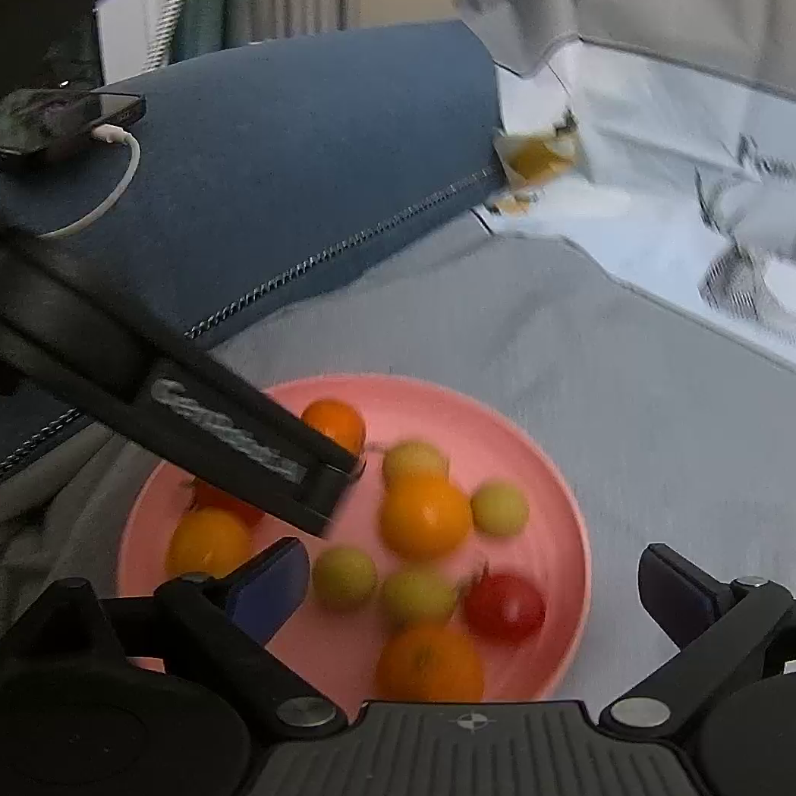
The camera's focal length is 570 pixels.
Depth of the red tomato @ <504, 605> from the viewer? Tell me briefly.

The red tomato @ <504, 605> lies at roughly 8.2 in from the camera.

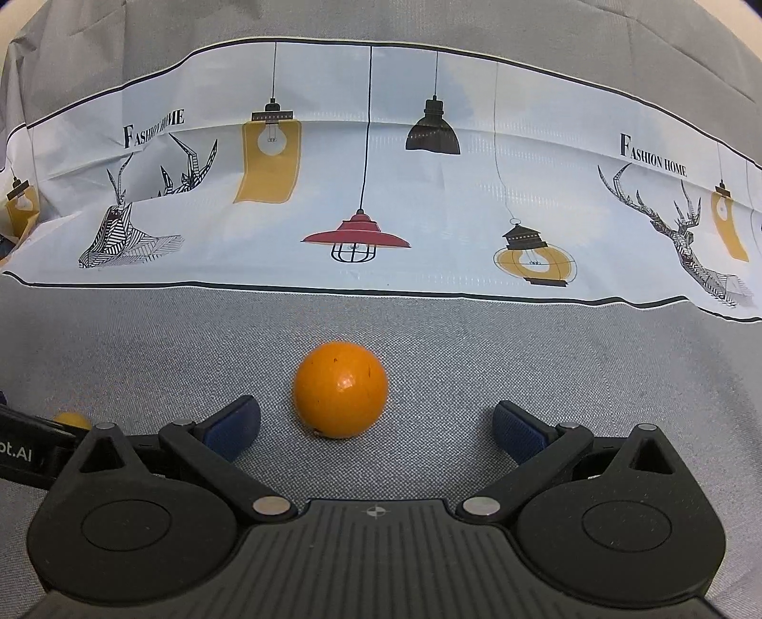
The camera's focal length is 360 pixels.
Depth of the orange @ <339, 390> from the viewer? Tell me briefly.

The orange @ <339, 390> lies at roughly 5.0 in from the camera.

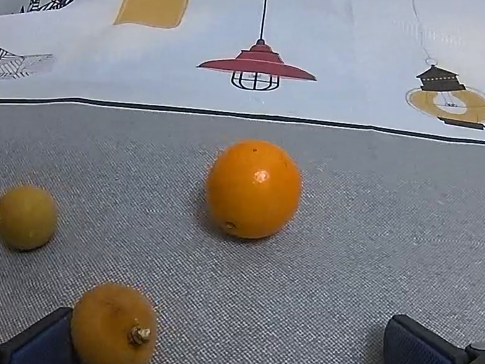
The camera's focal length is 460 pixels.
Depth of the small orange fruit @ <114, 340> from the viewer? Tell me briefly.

The small orange fruit @ <114, 340> lies at roughly 5.1 in from the camera.

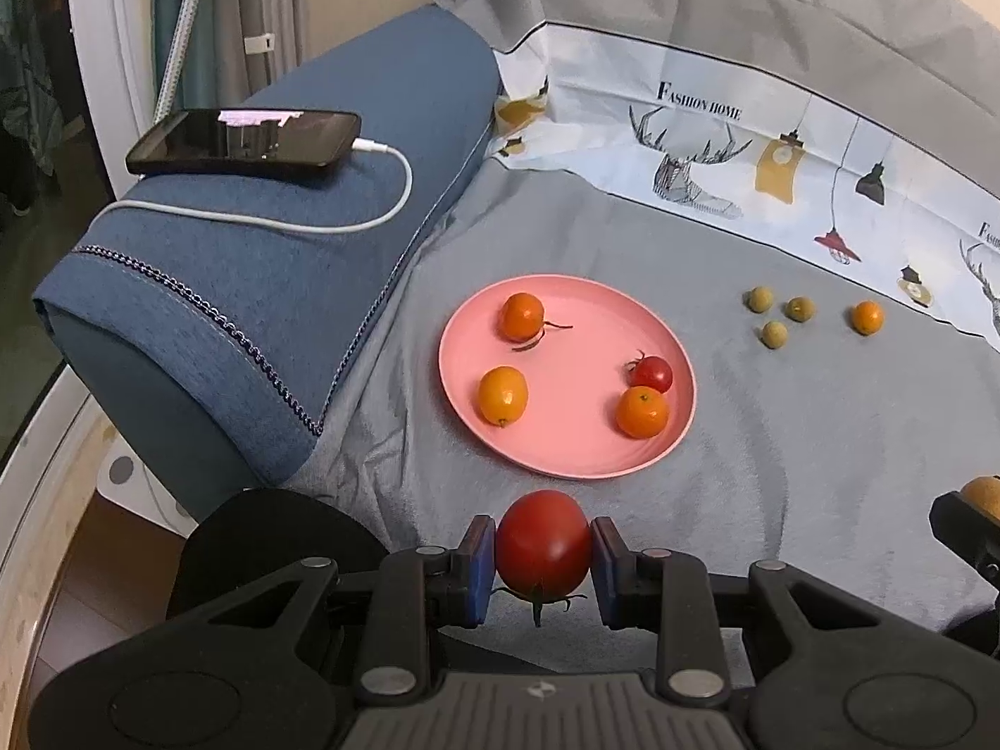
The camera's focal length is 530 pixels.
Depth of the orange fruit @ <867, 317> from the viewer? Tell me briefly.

The orange fruit @ <867, 317> lies at roughly 20.1 in from the camera.

